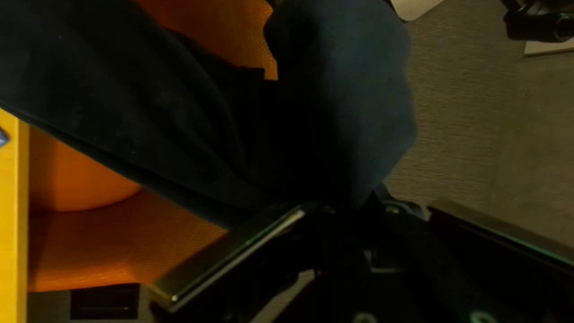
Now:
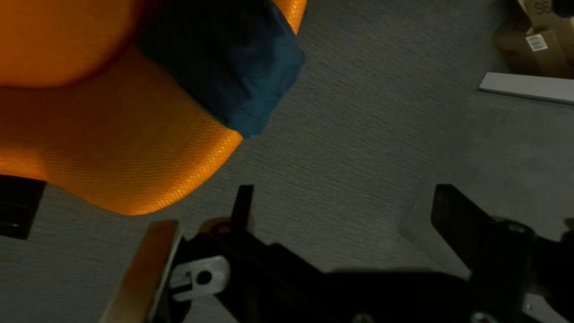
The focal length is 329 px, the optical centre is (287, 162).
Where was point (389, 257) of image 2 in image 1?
hidden
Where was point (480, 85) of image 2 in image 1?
[525, 51]
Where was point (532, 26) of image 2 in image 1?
out of view
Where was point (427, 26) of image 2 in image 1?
[442, 16]
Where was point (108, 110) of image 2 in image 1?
[168, 212]
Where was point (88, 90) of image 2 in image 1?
[151, 196]
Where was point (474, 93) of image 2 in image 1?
[519, 61]
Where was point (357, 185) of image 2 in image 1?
[421, 191]
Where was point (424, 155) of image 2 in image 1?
[485, 141]
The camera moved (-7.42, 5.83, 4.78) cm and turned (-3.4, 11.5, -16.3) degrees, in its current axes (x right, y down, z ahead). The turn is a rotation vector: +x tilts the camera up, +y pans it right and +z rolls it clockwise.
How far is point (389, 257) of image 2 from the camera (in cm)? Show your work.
Match in image 1: hidden, so can't triangulate
Estimated depth ~ 173.4 cm
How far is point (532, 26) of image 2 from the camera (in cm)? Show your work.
Match in image 1: out of view, so can't triangulate
Estimated depth ~ 134.9 cm
